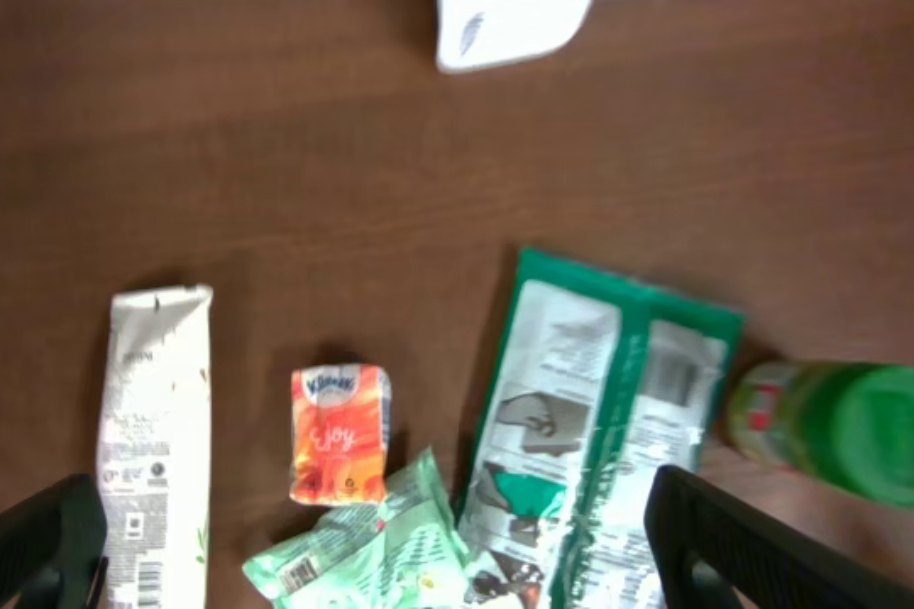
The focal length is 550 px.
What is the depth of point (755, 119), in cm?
35.4
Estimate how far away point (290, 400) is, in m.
0.340
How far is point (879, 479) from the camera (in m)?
0.254
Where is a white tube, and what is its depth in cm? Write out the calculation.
Location: (153, 454)
Endpoints: (97, 446), (209, 447)
Size in pixels = √((209 − 97)² + (447 − 446)²) = 112 px
True size ≈ 6.2 cm
Distance from the camera = focal length × true size ÷ size in pixels = 550 × 6.2 ÷ 112 = 30.4 cm
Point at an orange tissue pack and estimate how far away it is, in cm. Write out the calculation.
Location: (341, 395)
Endpoints: (339, 505), (341, 366)
Size in pixels = √((341 − 339)² + (505 − 366)²) = 139 px
True size ≈ 7.5 cm
Distance from the camera = focal length × true size ÷ size in pixels = 550 × 7.5 ÷ 139 = 29.7 cm
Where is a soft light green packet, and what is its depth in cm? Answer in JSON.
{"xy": [379, 557], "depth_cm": 29.9}
